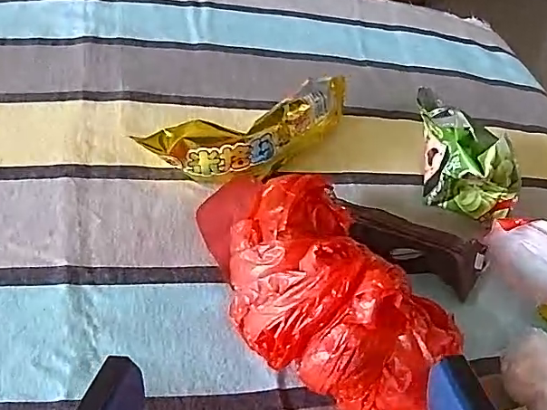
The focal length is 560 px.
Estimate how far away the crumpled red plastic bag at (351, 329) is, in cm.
16.9
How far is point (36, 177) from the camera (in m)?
0.21
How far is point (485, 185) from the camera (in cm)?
24.4
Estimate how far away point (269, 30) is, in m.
0.34
